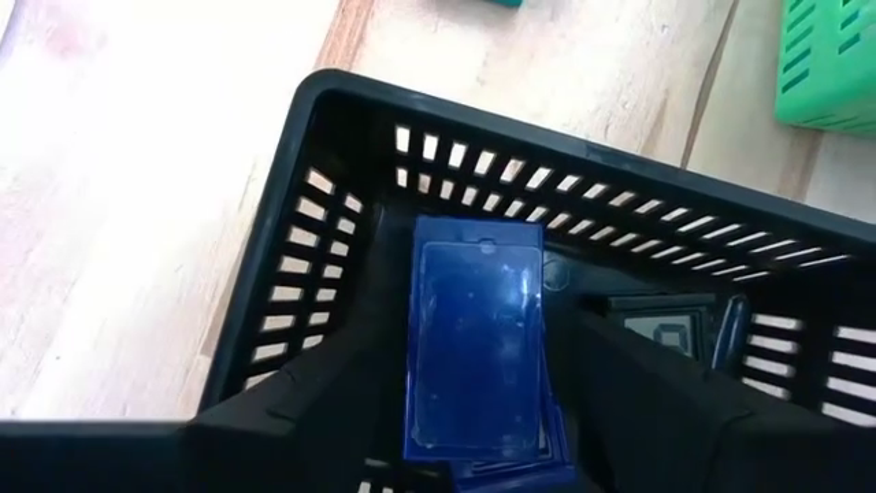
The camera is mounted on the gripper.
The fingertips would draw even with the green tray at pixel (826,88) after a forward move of 40 mm.
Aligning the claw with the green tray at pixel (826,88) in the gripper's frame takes 102 mm to the right and 56 mm up.
